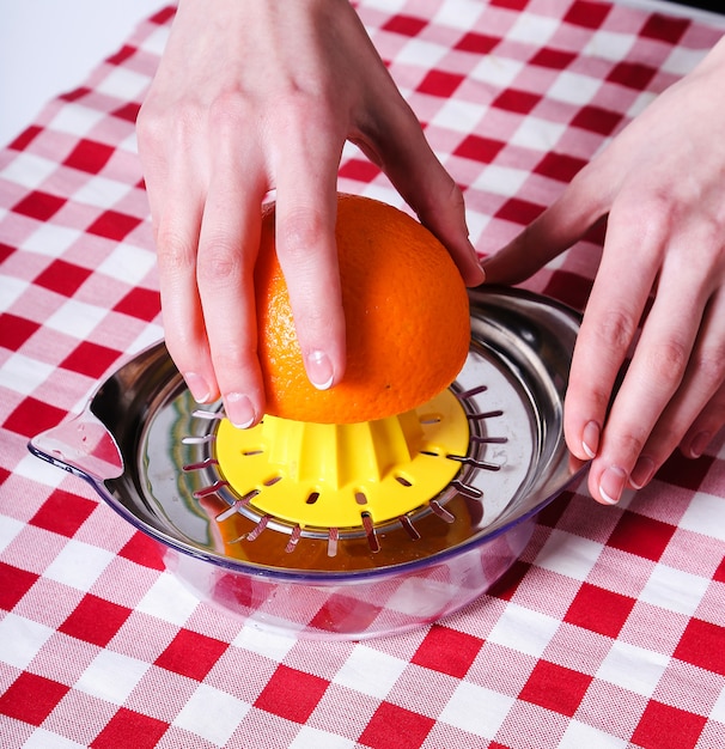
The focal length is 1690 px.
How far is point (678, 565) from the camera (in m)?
0.571
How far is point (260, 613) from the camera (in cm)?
54.6
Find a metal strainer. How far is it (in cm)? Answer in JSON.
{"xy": [341, 485], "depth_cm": 56.2}
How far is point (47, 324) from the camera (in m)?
0.687
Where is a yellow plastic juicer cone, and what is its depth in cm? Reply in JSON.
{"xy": [345, 466], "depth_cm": 56.4}
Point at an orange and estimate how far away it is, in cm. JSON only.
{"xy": [377, 318], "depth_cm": 51.3}
